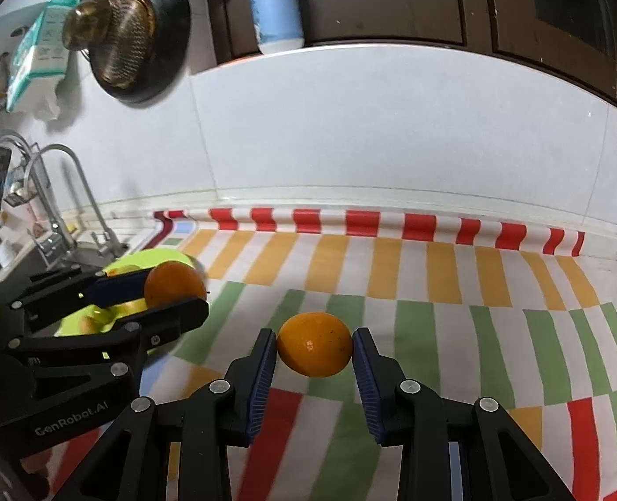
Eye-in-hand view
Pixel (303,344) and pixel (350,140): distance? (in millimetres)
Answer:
275
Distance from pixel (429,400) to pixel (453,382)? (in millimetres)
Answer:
156
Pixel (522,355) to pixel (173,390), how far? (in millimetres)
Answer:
326
